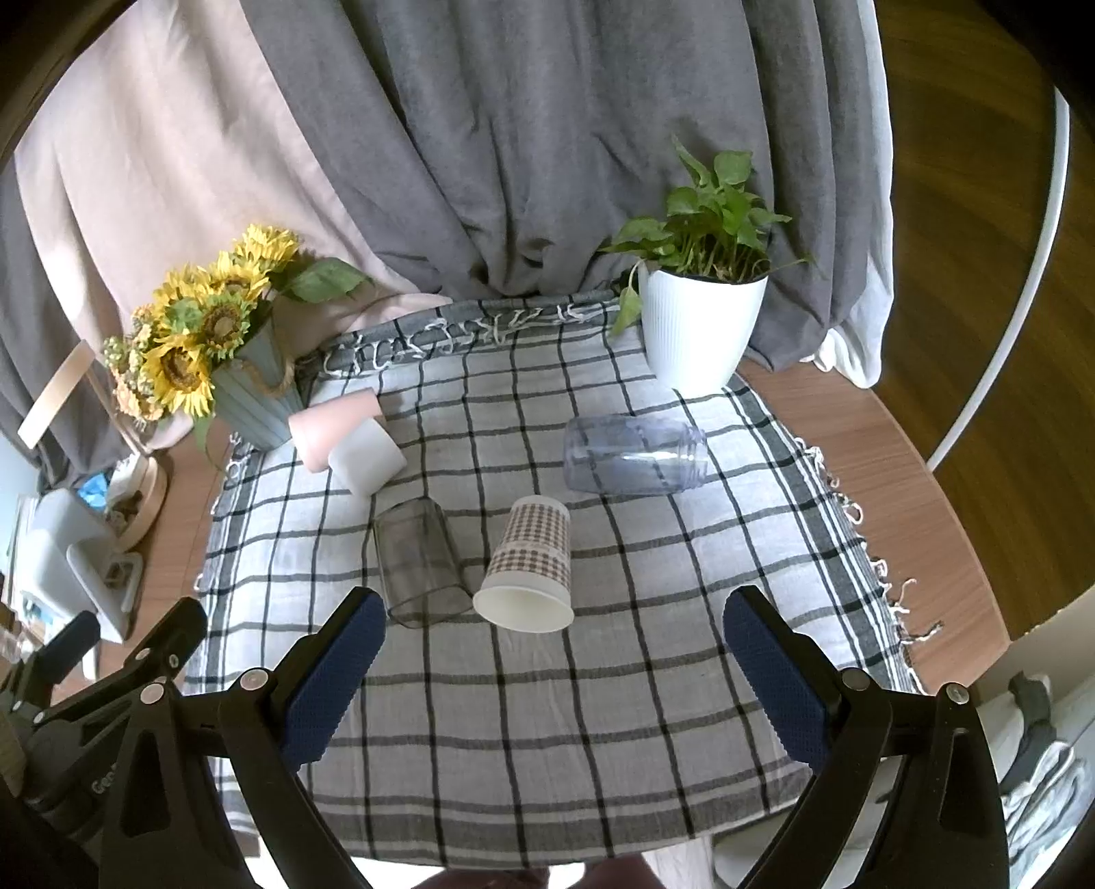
Q1. Cutting a strip off one side of this photo to lose the white potted plant but keep the pink cup at pixel 329,425, which side should I cut, left or right?
A1. right

Q2. If the white cup at pixel 367,457 were moved to the other side of the white potted plant, which way would it travel in the picture, right or left?
A2. right

Q3. In standard image pixel coordinates, would the check x(the pink cup at pixel 329,425) > x(the patterned paper cup at pixel 529,563) pass?
A3. no

Q4. To put the white cup at pixel 367,457 at the image centre by sliding the object itself, should it move right or left?
A4. right

